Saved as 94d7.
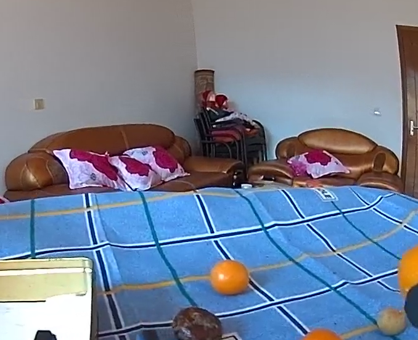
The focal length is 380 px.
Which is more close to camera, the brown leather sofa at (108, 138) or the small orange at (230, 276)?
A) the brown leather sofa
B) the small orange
B) the small orange
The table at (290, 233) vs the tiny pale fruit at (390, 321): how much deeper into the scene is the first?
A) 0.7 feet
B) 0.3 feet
A) 0.7 feet
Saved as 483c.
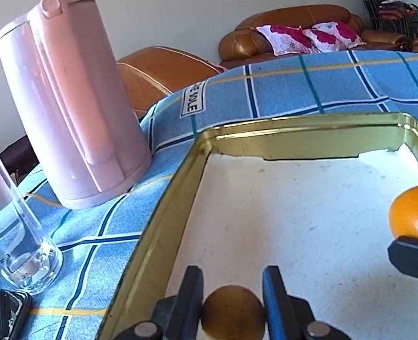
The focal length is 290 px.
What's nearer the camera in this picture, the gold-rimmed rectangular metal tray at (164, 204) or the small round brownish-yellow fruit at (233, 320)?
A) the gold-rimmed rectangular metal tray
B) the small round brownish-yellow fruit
B) the small round brownish-yellow fruit
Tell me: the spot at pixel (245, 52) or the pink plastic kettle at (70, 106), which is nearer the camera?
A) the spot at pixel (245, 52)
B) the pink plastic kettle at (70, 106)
B) the pink plastic kettle at (70, 106)
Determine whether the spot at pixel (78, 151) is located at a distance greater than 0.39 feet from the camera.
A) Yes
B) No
A) Yes
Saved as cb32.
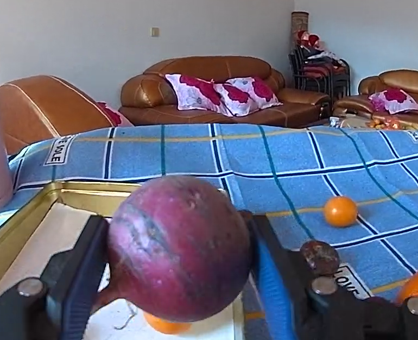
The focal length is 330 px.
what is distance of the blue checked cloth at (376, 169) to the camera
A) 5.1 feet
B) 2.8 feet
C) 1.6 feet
C) 1.6 feet
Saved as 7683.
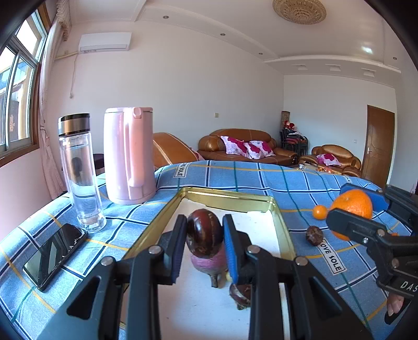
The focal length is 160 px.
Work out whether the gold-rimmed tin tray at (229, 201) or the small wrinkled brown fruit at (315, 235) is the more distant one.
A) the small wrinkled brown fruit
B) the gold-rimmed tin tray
B) the gold-rimmed tin tray
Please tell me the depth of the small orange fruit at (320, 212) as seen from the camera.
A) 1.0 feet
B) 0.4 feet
A) 1.0 feet
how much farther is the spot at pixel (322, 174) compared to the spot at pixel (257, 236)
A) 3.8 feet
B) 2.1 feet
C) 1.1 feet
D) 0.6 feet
D) 0.6 feet
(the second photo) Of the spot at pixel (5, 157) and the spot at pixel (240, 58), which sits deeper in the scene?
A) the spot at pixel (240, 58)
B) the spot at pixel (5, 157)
A) the spot at pixel (240, 58)
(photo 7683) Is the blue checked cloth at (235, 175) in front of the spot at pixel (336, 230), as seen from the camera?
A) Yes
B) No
B) No
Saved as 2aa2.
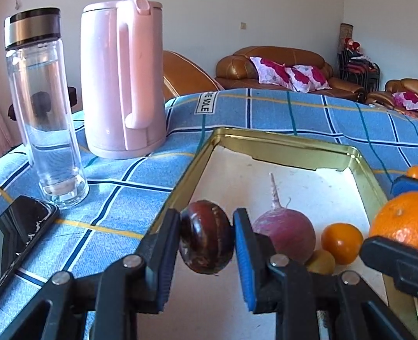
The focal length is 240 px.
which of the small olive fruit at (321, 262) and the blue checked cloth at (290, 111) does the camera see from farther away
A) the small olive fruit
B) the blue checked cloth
B) the blue checked cloth
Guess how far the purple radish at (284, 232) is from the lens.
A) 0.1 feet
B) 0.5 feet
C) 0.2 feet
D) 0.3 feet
B) 0.5 feet
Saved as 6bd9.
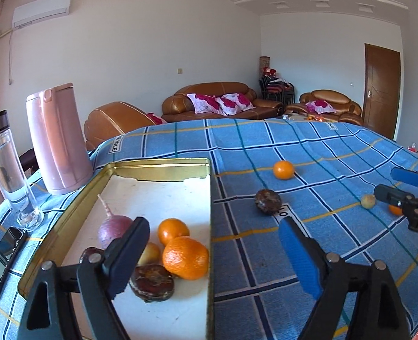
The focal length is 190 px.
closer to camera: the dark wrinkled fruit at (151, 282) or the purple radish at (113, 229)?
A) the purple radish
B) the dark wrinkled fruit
B) the dark wrinkled fruit
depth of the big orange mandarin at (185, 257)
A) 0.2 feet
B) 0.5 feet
B) 0.5 feet
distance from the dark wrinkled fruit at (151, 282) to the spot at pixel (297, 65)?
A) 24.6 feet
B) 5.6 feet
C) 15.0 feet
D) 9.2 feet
C) 15.0 feet
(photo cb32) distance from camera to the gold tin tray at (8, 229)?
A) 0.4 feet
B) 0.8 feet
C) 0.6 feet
B) 0.8 feet
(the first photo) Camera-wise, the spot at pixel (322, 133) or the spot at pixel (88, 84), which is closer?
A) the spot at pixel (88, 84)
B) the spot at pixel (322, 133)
A) the spot at pixel (88, 84)
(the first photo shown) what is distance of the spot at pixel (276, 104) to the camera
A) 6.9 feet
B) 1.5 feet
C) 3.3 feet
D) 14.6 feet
D) 14.6 feet
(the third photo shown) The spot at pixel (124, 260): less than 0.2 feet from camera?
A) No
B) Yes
A) No
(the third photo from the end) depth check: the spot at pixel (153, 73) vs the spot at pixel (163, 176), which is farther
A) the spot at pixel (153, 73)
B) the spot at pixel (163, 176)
A) the spot at pixel (153, 73)
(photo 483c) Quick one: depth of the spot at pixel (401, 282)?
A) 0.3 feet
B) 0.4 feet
B) 0.4 feet
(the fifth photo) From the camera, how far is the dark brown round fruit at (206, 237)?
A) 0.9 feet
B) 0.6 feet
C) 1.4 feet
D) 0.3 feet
D) 0.3 feet
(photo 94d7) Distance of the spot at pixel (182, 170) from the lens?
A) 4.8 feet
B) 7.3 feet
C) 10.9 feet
C) 10.9 feet
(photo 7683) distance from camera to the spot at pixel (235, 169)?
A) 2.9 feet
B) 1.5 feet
B) 1.5 feet
